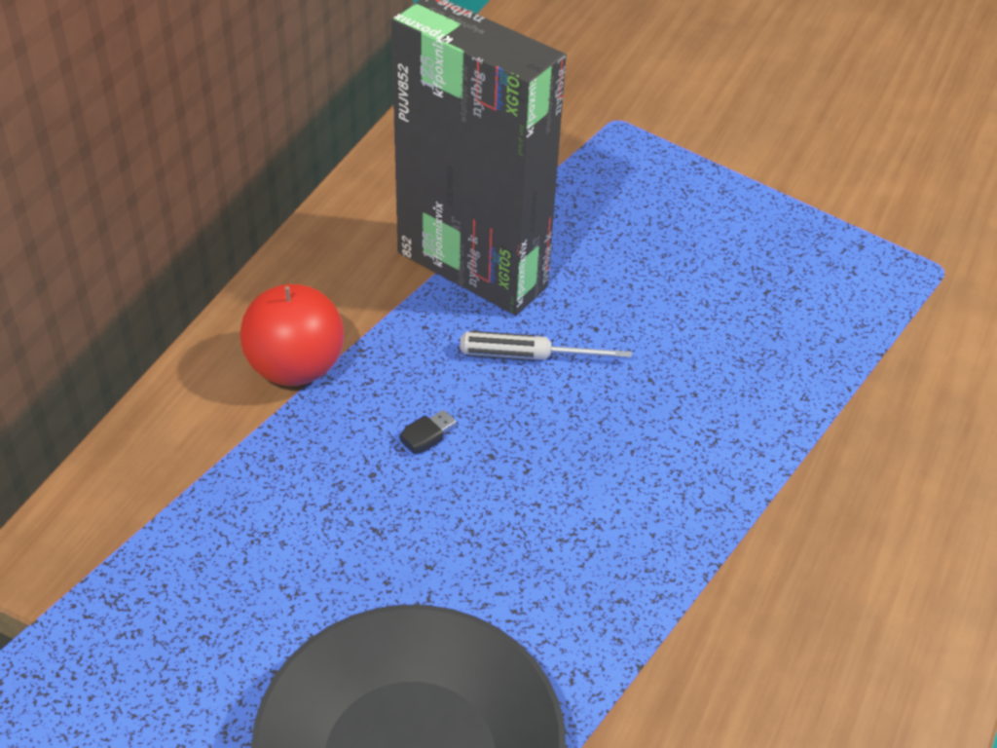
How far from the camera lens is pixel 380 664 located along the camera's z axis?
708 millimetres

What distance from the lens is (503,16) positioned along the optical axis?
3.700 ft

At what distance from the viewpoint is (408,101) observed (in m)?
0.834

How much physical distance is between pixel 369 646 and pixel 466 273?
0.279 metres

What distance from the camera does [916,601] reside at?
0.757m

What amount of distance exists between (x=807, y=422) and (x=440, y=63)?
0.985ft

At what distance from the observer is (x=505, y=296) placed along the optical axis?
0.887 metres

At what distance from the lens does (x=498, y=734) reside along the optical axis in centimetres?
68.8

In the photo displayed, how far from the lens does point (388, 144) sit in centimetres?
101.1

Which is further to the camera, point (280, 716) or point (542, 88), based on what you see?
point (542, 88)

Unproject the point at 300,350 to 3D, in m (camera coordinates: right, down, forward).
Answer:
(-0.113, -0.014, 0.810)

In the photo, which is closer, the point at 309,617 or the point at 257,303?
the point at 309,617

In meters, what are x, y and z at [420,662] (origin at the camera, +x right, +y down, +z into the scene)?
(-0.039, 0.145, 0.710)

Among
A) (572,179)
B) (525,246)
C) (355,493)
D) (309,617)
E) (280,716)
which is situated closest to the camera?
(280,716)

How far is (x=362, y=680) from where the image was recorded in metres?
0.704

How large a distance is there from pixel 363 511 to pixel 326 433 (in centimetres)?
6.2

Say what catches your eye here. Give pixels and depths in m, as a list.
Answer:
- plug (426, 431): 0.813 m
